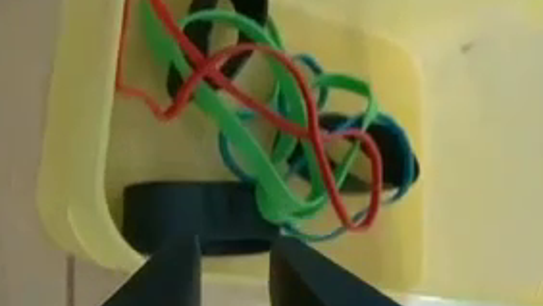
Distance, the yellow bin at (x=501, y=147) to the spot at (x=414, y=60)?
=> The yellow bin at (x=501, y=147) and the spot at (x=414, y=60) sit about 5.6 centimeters from each other.
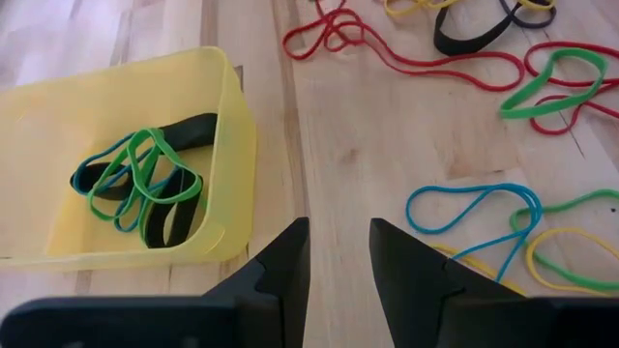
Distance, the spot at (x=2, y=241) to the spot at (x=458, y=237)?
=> The spot at (x=2, y=241) and the spot at (x=458, y=237) sit about 29.6 centimeters from each other.
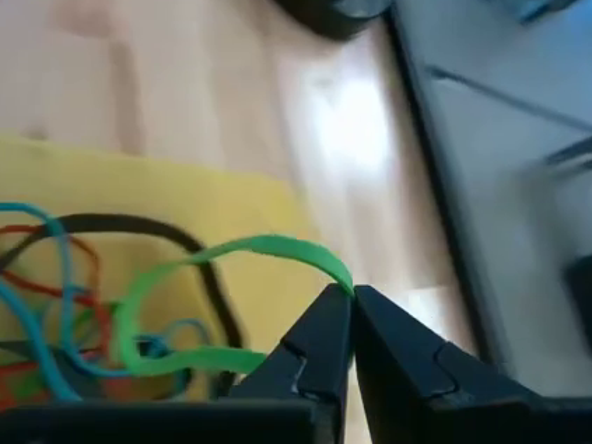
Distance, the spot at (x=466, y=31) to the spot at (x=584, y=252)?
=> The spot at (x=466, y=31) and the spot at (x=584, y=252) sit about 143.7 centimeters from each other.
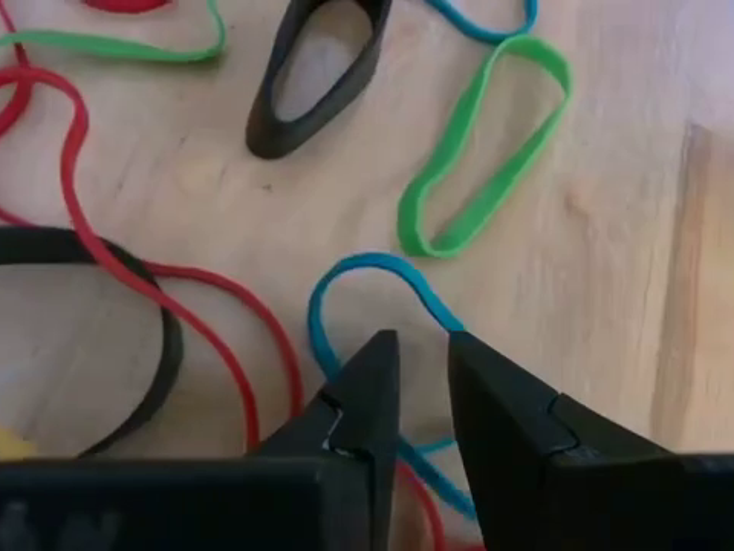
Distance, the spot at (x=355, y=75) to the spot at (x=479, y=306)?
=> The spot at (x=355, y=75) and the spot at (x=479, y=306) sit about 6.3 centimeters from each other.
